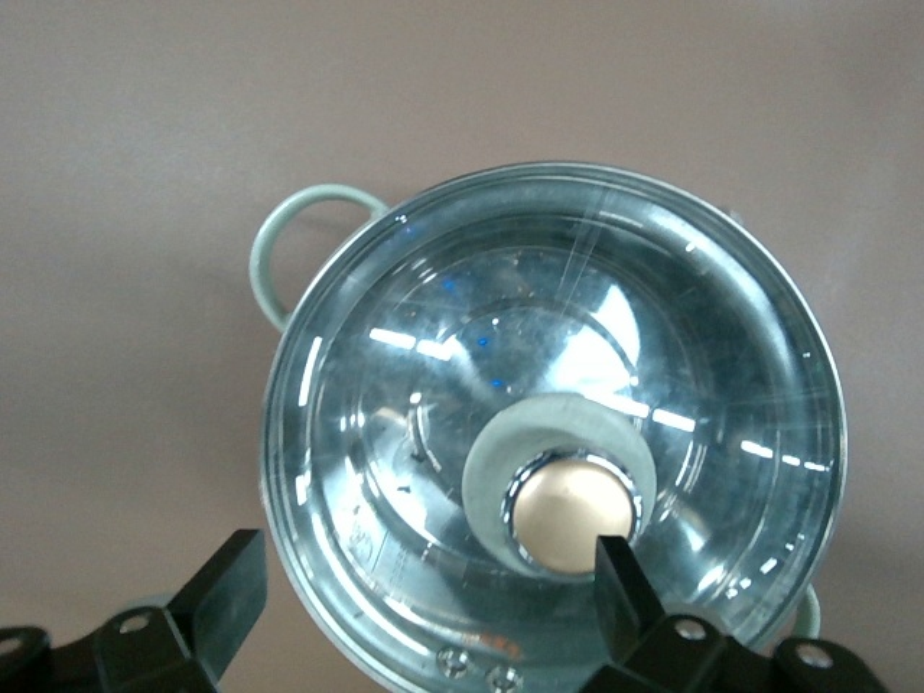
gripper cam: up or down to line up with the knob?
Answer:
up
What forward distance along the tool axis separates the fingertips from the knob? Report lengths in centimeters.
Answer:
0.7
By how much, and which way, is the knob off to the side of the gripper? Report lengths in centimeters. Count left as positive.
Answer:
-4.4
